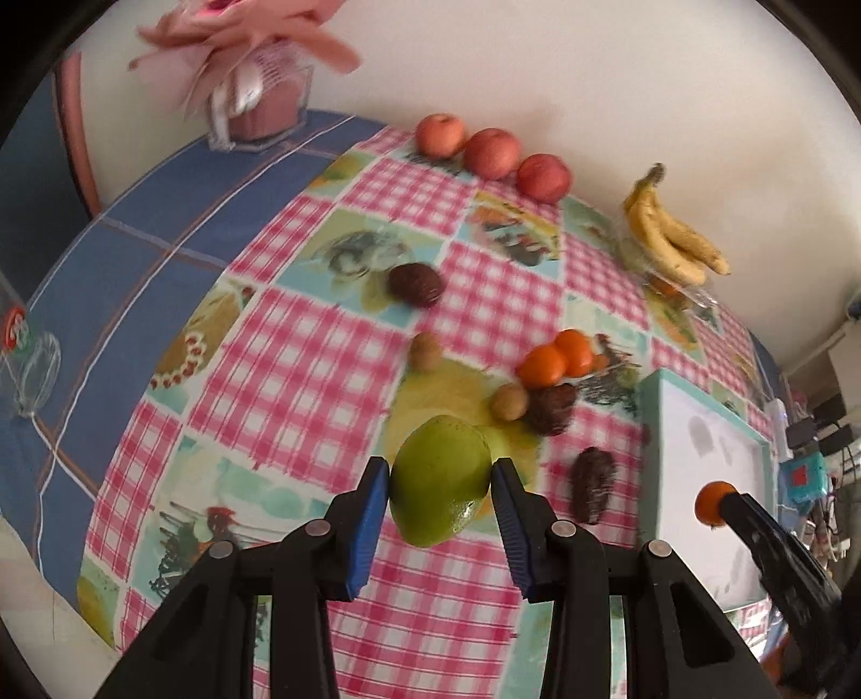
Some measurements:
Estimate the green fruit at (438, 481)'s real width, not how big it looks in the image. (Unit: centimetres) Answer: 3.5cm
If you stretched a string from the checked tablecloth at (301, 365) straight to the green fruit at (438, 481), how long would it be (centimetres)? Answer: 14.7cm
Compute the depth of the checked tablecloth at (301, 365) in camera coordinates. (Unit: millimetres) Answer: 211mm
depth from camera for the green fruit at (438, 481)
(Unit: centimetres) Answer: 10.5cm
